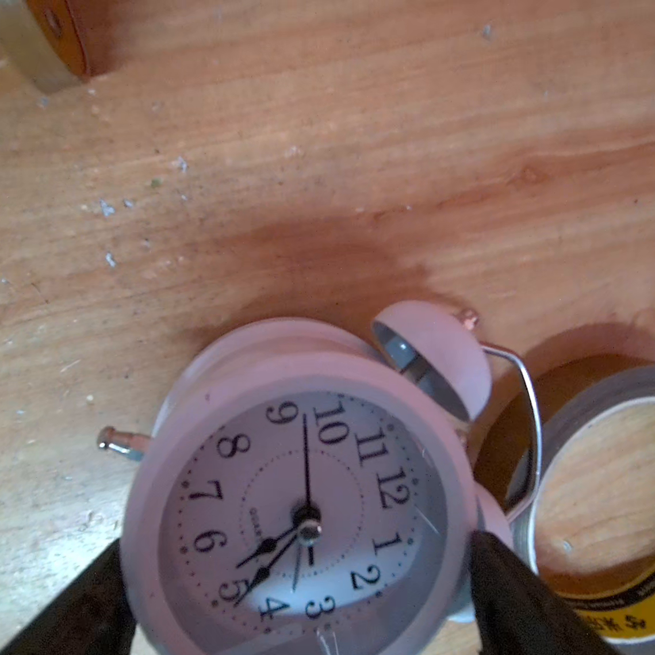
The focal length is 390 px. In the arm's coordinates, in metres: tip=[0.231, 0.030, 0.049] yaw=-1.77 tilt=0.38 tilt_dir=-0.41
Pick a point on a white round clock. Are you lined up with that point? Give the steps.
White round clock: pixel (309, 504)
Where the gripper would land: (305, 556)
Gap right in the picture ~ 0.001 m
Gap up in the picture ~ 0.015 m
Picture right, in the arm's axes = (cos(yaw), sin(yaw)) = (cos(-1.77), sin(-1.77)) = (-0.198, -0.980)
Picture up, in the arm's axes = (-sin(yaw), cos(yaw)) = (0.980, -0.198)
Move = gap right * picture right + gap up * picture up = 0.001 * (-0.198, -0.980) + 0.015 * (0.980, -0.198) = (0.015, -0.004) m
New position = tip + move = (0.231, 0.030) + (0.015, -0.004) = (0.246, 0.026) m
Length of the move = sqrt(0.015**2 + (-0.004)**2) = 0.016 m
Lined up (within 0.02 m)? 0.016 < 0.02, so yes
